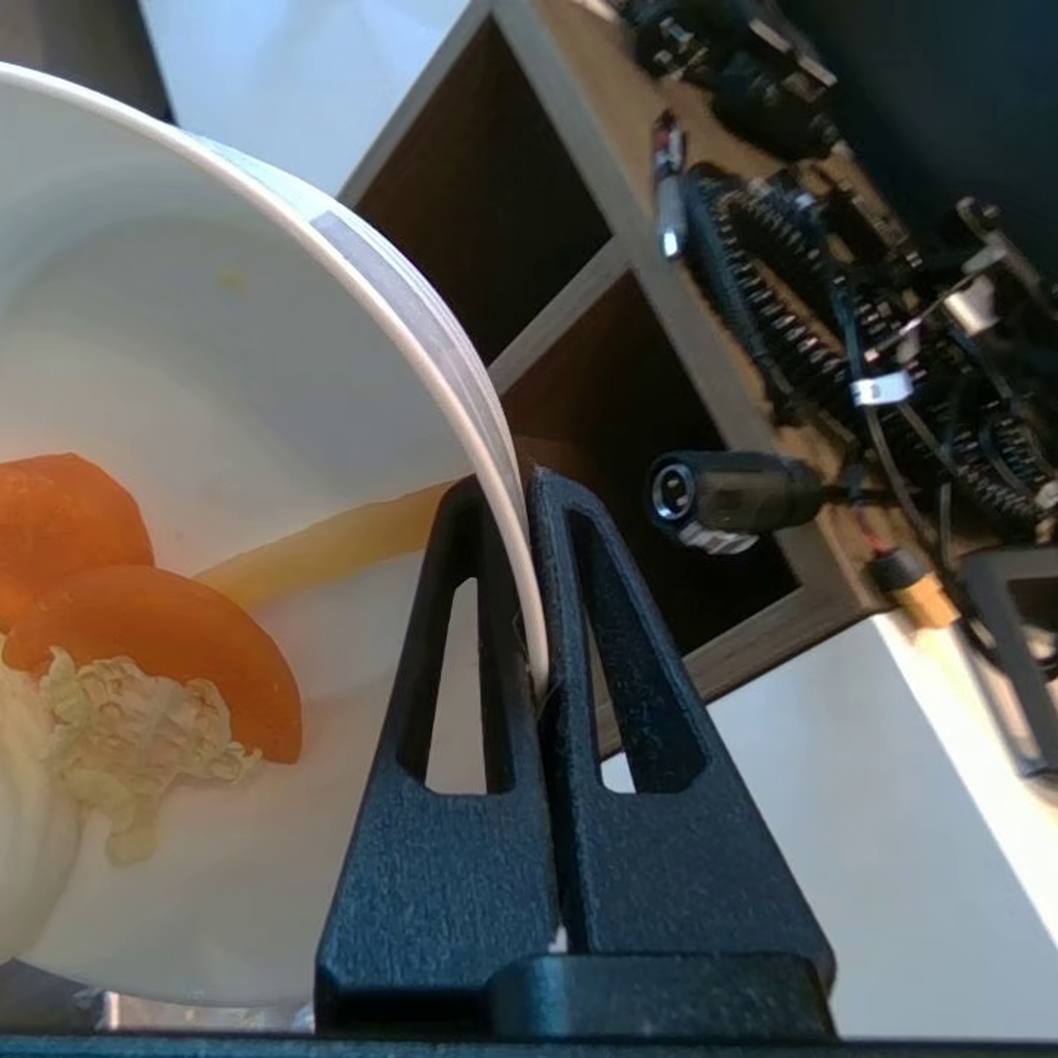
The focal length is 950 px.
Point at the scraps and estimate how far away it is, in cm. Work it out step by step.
Pixel: (119, 634)
Opposite edges: (40, 600), (298, 694)
Size in pixels = √((298 - 40)² + (694 - 600)²) = 275 px
Actual size ≈ 4.3 cm
Depth = focal length × actual size / size in pixels = 950 × 4.3 / 275 = 14.9 cm
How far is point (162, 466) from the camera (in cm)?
14.8
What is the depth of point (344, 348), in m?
0.128
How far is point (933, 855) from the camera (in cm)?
31.9
